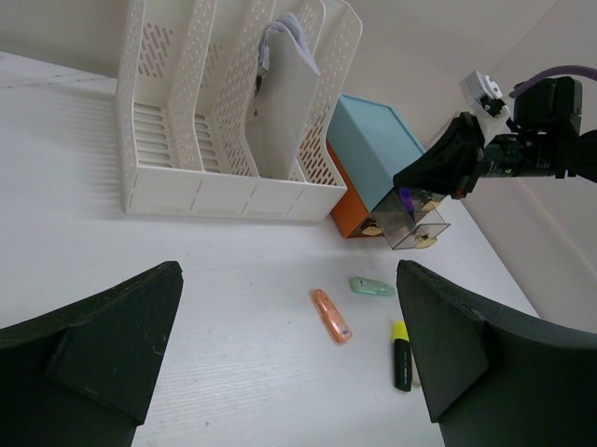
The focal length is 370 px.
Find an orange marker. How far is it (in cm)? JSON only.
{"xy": [330, 316], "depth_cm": 51.9}
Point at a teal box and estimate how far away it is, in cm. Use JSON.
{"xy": [374, 144], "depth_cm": 60.6}
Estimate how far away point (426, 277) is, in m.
0.118
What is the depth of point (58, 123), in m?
0.518
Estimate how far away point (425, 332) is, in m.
0.117
